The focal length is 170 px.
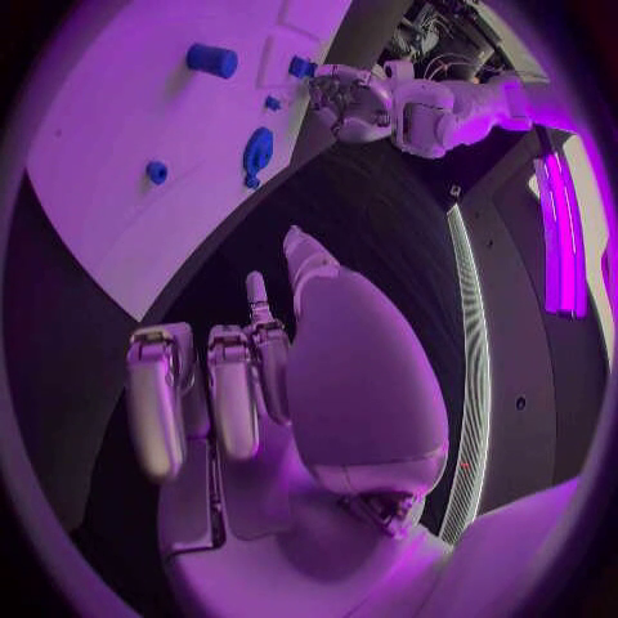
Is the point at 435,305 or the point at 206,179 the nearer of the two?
the point at 206,179

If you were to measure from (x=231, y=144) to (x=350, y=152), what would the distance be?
141.4cm

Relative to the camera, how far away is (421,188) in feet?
5.206

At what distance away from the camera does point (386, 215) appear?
1.104m

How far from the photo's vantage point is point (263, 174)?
0.938 ft

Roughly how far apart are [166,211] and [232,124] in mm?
107

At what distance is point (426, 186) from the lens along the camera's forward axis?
1.703 meters

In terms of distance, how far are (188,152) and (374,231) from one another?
3.543 ft

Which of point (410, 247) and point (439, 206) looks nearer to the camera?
point (410, 247)

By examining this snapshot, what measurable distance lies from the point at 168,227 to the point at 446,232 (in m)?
2.376

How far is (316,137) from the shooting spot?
1.302 ft

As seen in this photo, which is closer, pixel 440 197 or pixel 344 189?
pixel 344 189

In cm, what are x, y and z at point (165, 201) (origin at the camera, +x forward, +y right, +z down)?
(12.4, -13.7, -8.4)

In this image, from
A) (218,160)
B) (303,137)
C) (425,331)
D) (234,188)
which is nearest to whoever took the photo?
(218,160)

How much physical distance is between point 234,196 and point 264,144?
82mm

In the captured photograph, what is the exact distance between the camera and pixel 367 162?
123.0cm

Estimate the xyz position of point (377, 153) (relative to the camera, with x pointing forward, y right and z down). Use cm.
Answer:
(137.6, 73.4, -124.4)

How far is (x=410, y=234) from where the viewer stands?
1.167 meters

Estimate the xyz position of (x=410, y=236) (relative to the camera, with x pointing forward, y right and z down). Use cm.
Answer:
(115.9, 82.3, -45.2)

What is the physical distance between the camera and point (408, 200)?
1.332 metres

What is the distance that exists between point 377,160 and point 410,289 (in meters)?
1.079

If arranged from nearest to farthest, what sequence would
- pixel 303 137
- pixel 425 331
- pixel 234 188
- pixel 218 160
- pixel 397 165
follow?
pixel 218 160 < pixel 234 188 < pixel 303 137 < pixel 425 331 < pixel 397 165

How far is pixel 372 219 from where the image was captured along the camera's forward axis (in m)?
1.031
